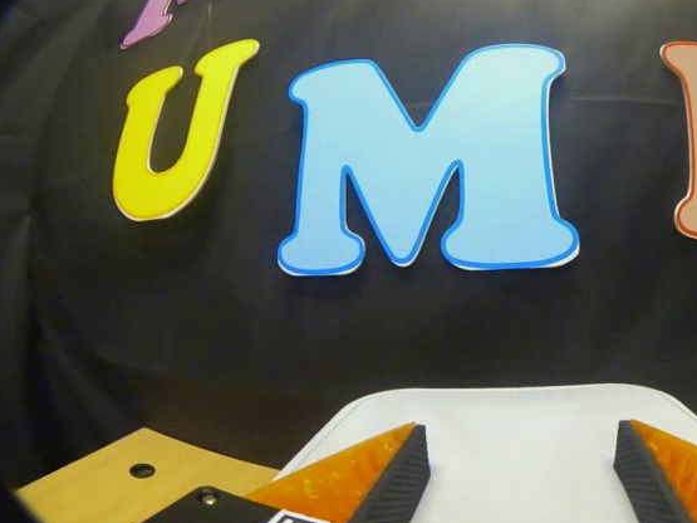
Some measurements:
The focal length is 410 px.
Operator: Which one is more in the foreground, the point at <603, 42> or the point at <308, 14>?
(1) the point at <308, 14>
(2) the point at <603, 42>
Robot: 2
Operator: I want to know how far the point at <407, 330> is from the point at <696, 348>.
(1) 58 cm
(2) 37 cm
Robot: 2
Operator: How far does the camera sit from the point at <441, 308>?
(1) 43 cm
(2) 80 cm
(3) 23 cm
Robot: 1
Operator: Please report the distance between the lens and the point at <696, 348>.
(1) 34 cm
(2) 21 cm
Robot: 1
Operator: Along the viewing direction, how far away is the point at <535, 358>?
(1) 27 cm
(2) 40 cm
(3) 59 cm
Robot: 2
